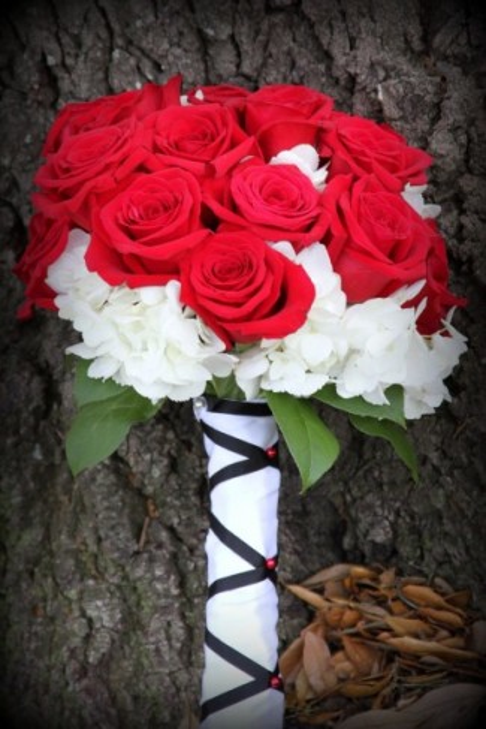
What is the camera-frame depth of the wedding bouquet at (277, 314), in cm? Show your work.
Edges: (147, 85), (278, 728)
Actual size parallel to the image plane ≈ 36.9 cm
Size in pixels = √((278 - 147)² + (728 - 85)²) = 656 px
Focal length ≈ 1720 px
Distance = focal length · actual size / size in pixels = 1720 · 36.9 / 656 = 96.8 cm
